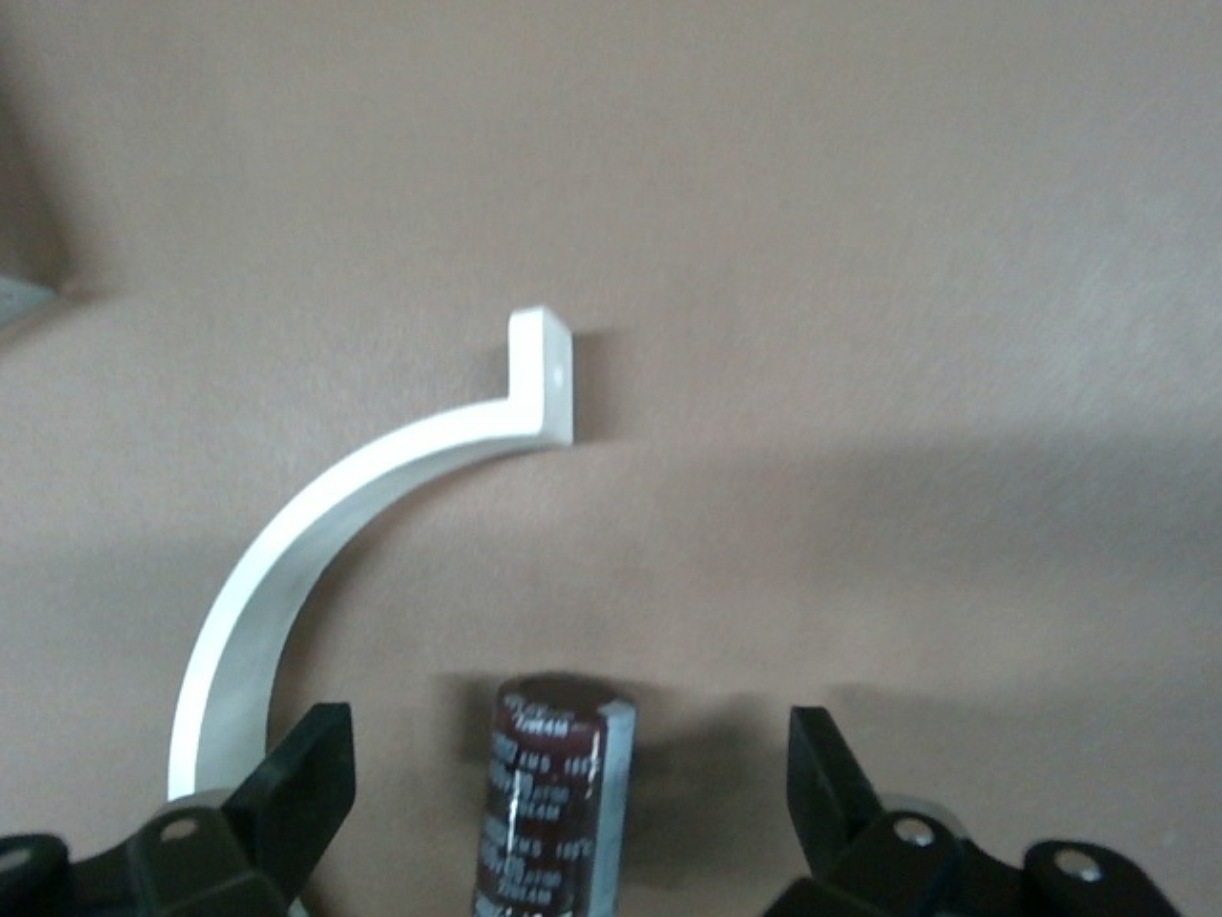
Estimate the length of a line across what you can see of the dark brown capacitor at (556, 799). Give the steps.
True size: about 2.8 cm
Opposite edges: (487, 792), (626, 807)
Apparent size = sqrt((626 - 487)^2 + (807 - 792)^2) = 140 px
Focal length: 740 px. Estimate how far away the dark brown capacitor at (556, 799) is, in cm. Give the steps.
Distance from the camera = focal length * true size / apparent size = 740 * 2.8 / 140 = 14.8 cm
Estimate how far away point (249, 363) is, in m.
0.180
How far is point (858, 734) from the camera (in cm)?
16.0
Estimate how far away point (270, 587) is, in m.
0.158
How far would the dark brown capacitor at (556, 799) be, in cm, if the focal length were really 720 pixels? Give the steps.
Distance from the camera = focal length * true size / apparent size = 720 * 2.8 / 140 = 14.4 cm
